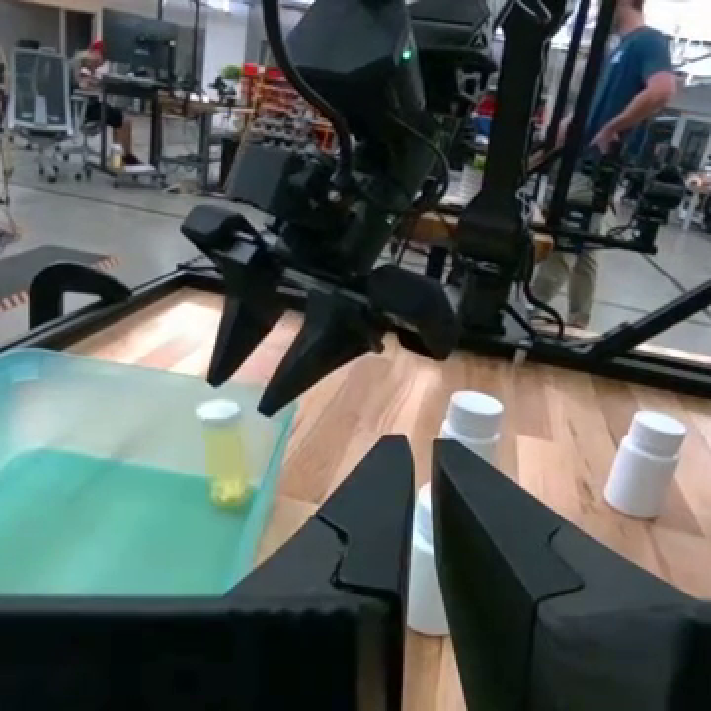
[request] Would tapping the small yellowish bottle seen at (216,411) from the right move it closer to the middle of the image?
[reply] no
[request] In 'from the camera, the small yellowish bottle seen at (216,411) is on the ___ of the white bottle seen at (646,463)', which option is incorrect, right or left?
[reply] right
